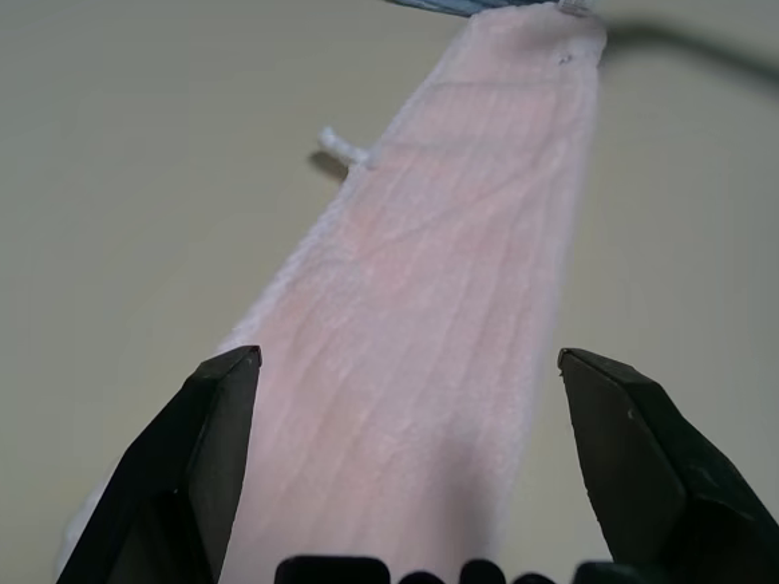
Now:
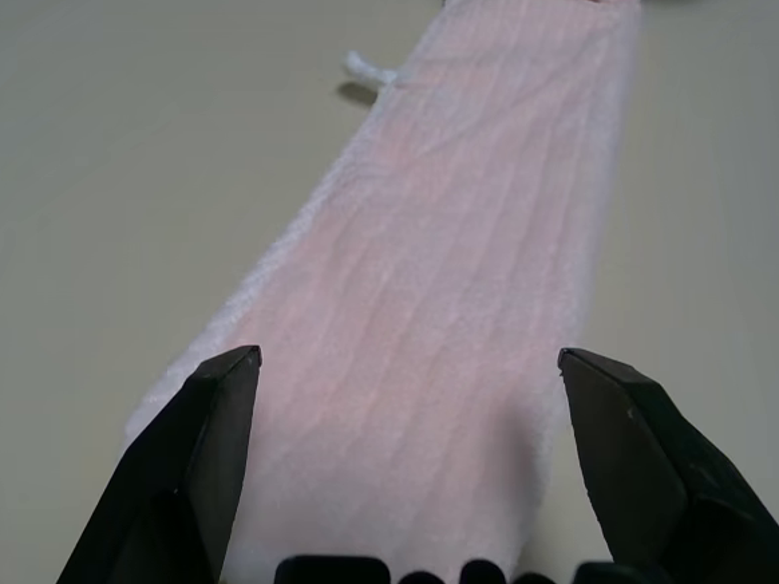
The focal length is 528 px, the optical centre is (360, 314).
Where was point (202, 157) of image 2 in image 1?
[167, 217]
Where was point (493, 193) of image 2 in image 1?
[451, 292]
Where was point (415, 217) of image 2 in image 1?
[376, 310]
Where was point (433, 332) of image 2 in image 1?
[384, 436]
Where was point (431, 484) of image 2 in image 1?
out of view
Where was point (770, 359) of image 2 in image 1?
hidden
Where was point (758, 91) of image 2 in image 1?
[693, 213]
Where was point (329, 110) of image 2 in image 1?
[300, 181]
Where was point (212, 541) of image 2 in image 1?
on the gripper
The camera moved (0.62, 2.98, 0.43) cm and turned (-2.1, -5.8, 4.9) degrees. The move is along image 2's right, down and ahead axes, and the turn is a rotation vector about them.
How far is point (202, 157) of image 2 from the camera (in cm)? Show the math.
In image 1: (167, 217)
Lens distortion: small
With the camera's turn undone = (167, 217) rotated by (2.1, 5.8, -4.9) degrees = (216, 215)
Shift in y = 215 - 157 = 58 px
Pixels from centre = 215 - 314 = -99 px
Depth = (focal length × move down - pixels from centre × move ahead) / shift = (528 × 2.98 - (-99) × 0.43) / 58 = (1573.44 - (-42.57)) / 58 = 1616.01 / 58 = 27.9 cm
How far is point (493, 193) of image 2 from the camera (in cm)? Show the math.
In image 1: (451, 292)
Lens distortion: small
With the camera's turn undone = (451, 292) rotated by (2.1, 5.8, -4.9) degrees = (504, 262)
Shift in y = 262 - 193 = 69 px
Pixels from centre = 262 - 314 = -52 px
Depth = (focal length × move down - pixels from centre × move ahead) / shift = (528 × 2.98 - (-52) × 0.43) / 69 = (1573.44 - (-22.36)) / 69 = 1595.8 / 69 = 23.1 cm
